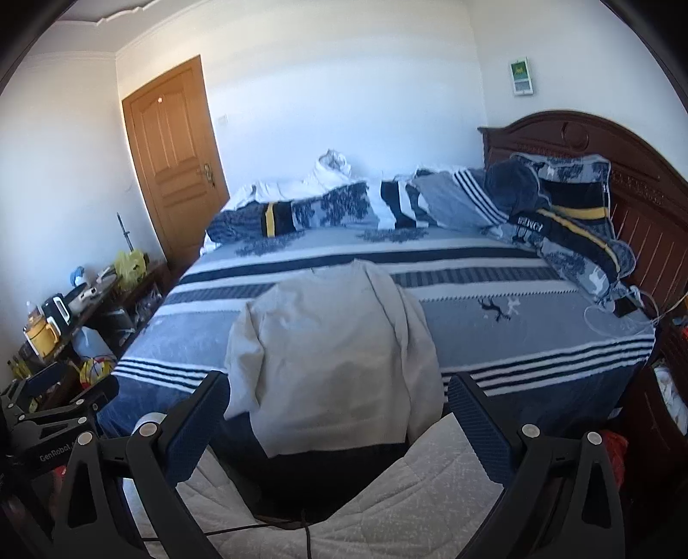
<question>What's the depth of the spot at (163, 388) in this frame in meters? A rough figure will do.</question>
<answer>0.6 m</answer>
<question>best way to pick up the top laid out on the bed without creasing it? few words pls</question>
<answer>Lift gently by both shoulders</answer>
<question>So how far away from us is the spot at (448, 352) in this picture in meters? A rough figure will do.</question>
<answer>0.6 m</answer>
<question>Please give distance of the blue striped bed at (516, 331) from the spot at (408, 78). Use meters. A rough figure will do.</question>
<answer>2.2 m</answer>
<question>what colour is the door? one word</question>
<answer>Brown</answer>
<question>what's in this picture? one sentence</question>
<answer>A bedroom seen between black gripper arms, with a light-coloured long-sleeved top spread on a blue striped bed, a wooden door at the back left and a cluttered shelf unit on the left.</answer>
